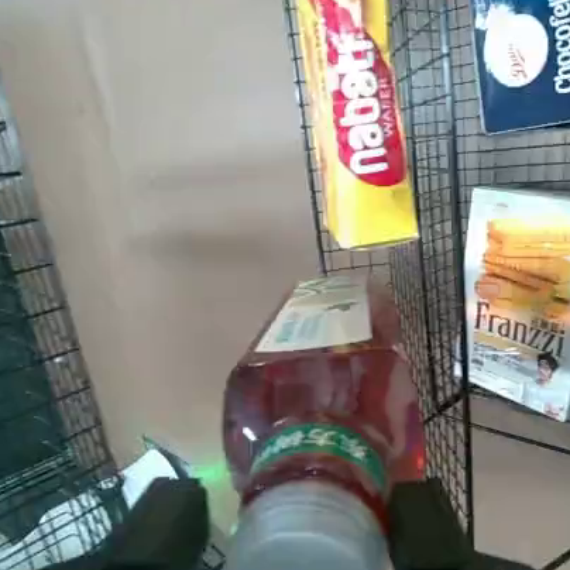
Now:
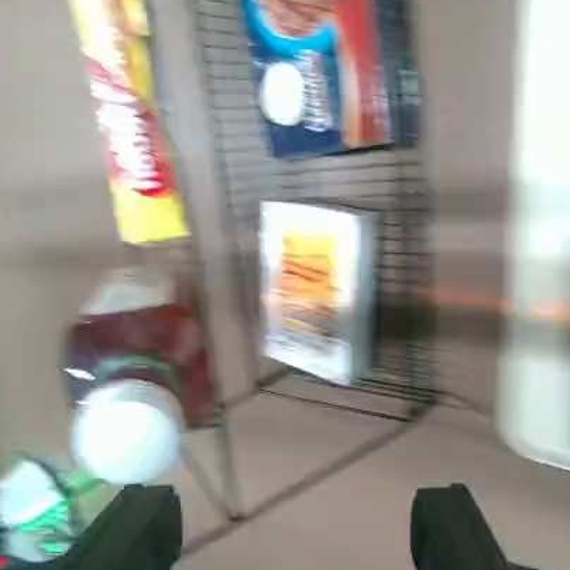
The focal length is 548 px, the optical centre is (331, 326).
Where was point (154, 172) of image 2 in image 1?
[380, 150]
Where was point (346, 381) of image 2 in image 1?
[560, 415]
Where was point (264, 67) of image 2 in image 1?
[488, 10]
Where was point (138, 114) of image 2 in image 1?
[369, 68]
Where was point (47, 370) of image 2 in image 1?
[180, 362]
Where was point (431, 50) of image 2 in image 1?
out of view
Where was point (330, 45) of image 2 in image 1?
out of view
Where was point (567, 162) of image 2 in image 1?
out of view
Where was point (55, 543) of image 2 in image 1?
hidden
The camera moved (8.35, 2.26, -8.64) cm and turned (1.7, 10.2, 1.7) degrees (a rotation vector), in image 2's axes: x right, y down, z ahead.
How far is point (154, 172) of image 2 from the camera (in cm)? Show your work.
In image 1: (380, 150)
Lens distortion: small
Without the rotation = (380, 150) rotated by (-1.7, -10.2, -1.7) degrees = (277, 168)
Shift in x = 277 - 154 = 123 px
Pixels from centre = 277 - 331 = -54 px
Depth = (focal length · move right - pixels from centre · move ahead) / shift = (548 · 8.35 - (-54) · (-8.64)) / 123 = (4575.8 - 466.56) / 123 = 4109.24 / 123 = 33.4 cm
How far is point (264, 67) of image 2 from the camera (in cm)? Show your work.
In image 1: (488, 10)
Lens distortion: small
Without the rotation = (488, 10) rotated by (-1.7, -10.2, -1.7) degrees = (376, 38)
Shift in x = 376 - 264 = 112 px
Pixels from centre = 376 - 331 = 45 px
Depth = (focal length · move right - pixels from centre · move ahead) / shift = (548 · 8.35 - 45 · (-8.64)) / 112 = (4575.8 - (-388.8)) / 112 = 4964.6 / 112 = 44.3 cm
